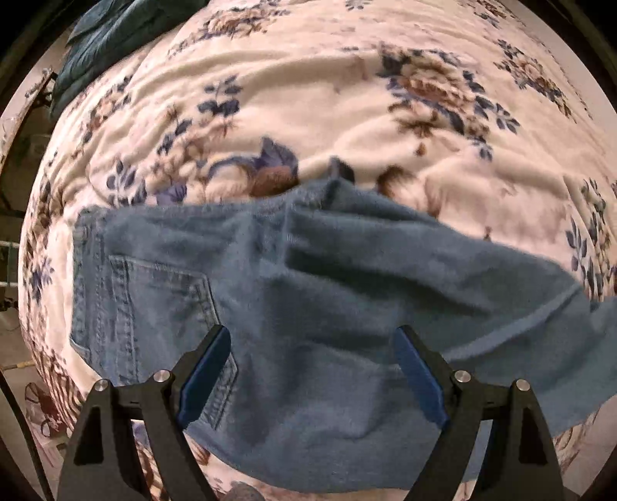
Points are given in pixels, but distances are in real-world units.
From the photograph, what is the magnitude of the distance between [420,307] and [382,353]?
0.137 feet

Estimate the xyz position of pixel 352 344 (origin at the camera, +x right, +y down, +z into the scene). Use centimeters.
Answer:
(2.8, 5.7, 15.4)

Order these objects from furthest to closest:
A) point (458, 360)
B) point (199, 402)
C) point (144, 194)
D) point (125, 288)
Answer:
1. point (144, 194)
2. point (125, 288)
3. point (458, 360)
4. point (199, 402)

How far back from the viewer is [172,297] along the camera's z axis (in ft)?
0.56

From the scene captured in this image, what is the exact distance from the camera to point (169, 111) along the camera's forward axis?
0.710ft

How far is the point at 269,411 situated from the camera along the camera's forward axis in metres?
0.15

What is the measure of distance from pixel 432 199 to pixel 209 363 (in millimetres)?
193

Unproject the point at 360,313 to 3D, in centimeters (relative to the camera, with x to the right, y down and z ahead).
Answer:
(3.3, 3.5, 15.3)

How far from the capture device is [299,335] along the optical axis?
0.514 ft

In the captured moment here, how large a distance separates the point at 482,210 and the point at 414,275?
0.10 m

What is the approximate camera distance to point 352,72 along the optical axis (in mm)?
197

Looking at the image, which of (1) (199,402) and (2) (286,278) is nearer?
(1) (199,402)

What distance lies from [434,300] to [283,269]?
0.348 feet

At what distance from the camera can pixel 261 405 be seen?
0.15m

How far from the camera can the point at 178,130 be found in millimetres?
212

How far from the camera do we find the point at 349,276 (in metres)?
0.15
